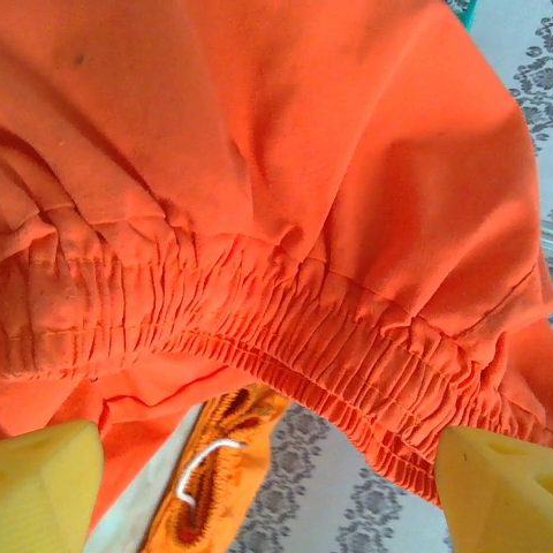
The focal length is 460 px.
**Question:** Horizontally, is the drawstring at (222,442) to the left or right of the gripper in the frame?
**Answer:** left

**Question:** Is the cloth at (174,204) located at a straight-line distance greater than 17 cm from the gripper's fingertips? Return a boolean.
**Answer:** false

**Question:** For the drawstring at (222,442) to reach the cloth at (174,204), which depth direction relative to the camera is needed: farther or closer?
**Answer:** closer

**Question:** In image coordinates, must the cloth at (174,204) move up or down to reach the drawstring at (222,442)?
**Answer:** down

